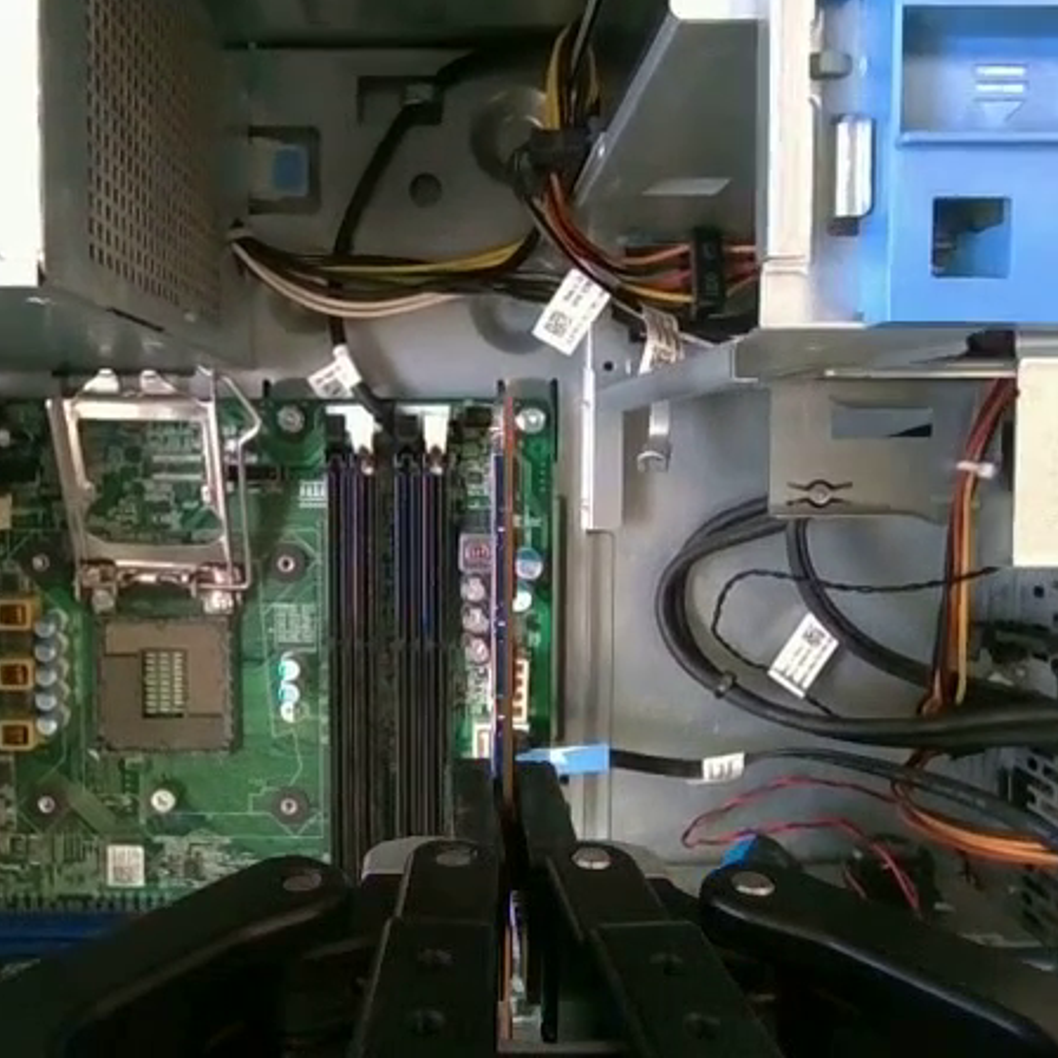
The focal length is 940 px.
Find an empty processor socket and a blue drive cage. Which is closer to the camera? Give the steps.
Empty processor socket: pixel (168, 683), depth ≈ 28.4 cm
Blue drive cage: pixel (1030, 116), depth ≈ 13.0 cm
Comparison: 13.0 < 28.4
Closer to the camera: blue drive cage
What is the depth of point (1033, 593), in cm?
29.0
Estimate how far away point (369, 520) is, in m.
0.277
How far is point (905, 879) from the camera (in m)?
0.273
